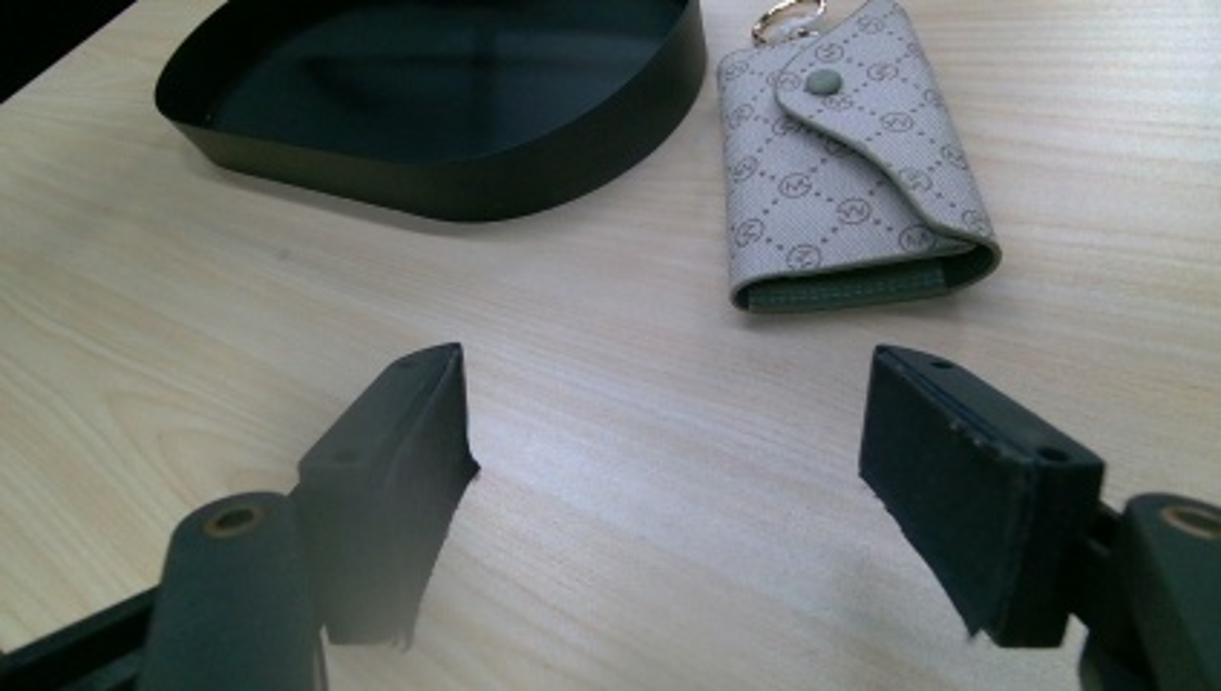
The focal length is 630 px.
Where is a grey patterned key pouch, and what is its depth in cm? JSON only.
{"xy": [859, 217], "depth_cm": 16.0}
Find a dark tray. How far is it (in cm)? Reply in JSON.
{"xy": [442, 107], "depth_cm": 28.0}
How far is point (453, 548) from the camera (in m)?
0.162
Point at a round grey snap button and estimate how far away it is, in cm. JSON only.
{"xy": [825, 79], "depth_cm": 18.0}
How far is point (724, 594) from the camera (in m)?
0.138
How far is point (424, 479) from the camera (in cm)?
8.1
